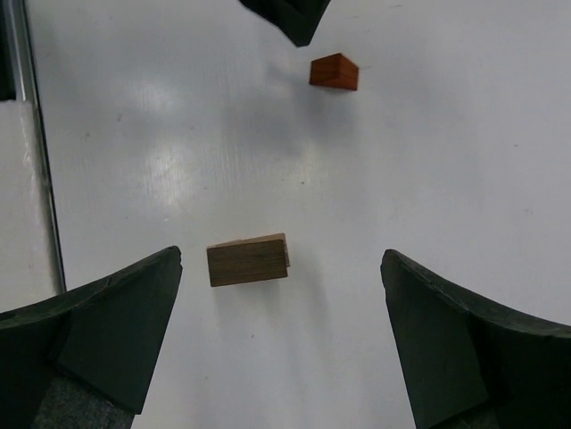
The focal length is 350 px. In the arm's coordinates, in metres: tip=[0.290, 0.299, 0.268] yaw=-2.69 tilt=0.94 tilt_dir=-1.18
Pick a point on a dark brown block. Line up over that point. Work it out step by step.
Dark brown block: pixel (334, 71)
Where the gripper would land: (275, 246)
Gap right in the picture ≈ 0.068 m
Gap up in the picture ≈ 0.193 m
Picture right, in the arm's axes = (cos(yaw), sin(yaw)) = (cos(-2.69), sin(-2.69)) = (-0.900, -0.436)
Picture up, in the arm's axes = (-sin(yaw), cos(yaw)) = (0.436, -0.900)
Move = gap right × picture right + gap up × picture up = 0.068 × (-0.900, -0.436) + 0.193 × (0.436, -0.900) = (0.023, -0.203) m
New position = tip + move = (0.290, 0.299) + (0.023, -0.203) = (0.313, 0.096) m
Distance to move = √(0.023² + (-0.203)²) = 0.204 m
Lined up to begin with (within 0.02 m)? 0.204 ≥ 0.02, so no
